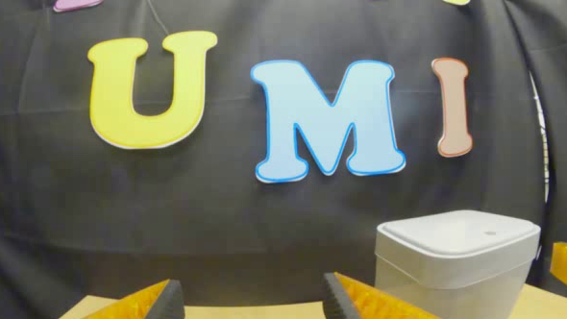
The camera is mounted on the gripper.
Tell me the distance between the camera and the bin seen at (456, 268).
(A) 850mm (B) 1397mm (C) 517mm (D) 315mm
D
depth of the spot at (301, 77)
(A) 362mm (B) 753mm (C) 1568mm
B
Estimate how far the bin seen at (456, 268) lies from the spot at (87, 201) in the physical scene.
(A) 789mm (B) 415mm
A
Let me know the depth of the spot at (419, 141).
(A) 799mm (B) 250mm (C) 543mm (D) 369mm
A
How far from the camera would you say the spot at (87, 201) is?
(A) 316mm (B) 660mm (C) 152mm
B
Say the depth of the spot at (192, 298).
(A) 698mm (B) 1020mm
A
